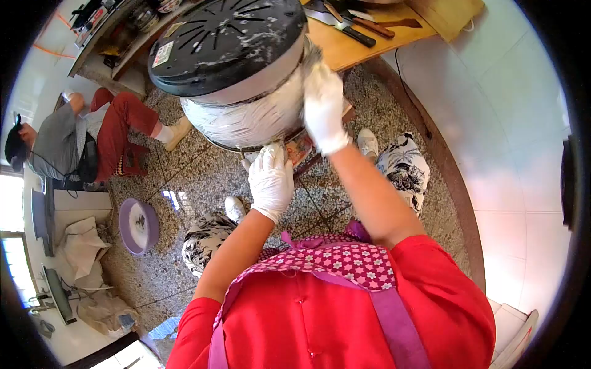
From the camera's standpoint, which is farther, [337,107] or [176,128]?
[176,128]

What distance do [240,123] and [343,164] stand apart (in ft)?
0.583

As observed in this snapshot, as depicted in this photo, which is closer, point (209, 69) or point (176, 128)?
point (209, 69)

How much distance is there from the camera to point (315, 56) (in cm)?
25.9

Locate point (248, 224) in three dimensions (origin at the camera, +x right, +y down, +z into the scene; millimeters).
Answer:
(-72, 75, 338)

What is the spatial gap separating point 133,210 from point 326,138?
1.216 meters

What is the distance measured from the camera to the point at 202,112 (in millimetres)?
295

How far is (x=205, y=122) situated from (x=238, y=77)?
5.49 inches

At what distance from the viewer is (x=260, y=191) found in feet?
1.206

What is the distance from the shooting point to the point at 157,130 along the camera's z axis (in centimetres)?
80.2

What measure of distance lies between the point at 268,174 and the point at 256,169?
0.027 m

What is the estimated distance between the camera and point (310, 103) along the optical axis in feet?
0.916

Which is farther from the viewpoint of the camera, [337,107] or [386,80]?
[386,80]

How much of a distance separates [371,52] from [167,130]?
1.020 metres

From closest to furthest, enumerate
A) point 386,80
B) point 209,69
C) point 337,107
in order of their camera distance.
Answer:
1. point 209,69
2. point 337,107
3. point 386,80

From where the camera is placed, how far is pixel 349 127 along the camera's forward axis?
32.77 inches

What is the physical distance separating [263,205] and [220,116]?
18.6cm

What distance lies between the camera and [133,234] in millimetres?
907

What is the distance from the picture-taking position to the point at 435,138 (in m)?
0.773

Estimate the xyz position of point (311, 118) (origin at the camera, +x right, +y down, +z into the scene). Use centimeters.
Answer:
(3.7, -10.1, 28.6)

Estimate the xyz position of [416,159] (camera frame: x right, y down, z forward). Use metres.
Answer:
(0.285, -0.053, 0.348)

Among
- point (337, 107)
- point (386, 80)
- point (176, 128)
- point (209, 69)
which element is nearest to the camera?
point (209, 69)

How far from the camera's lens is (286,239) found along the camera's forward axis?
0.308 m
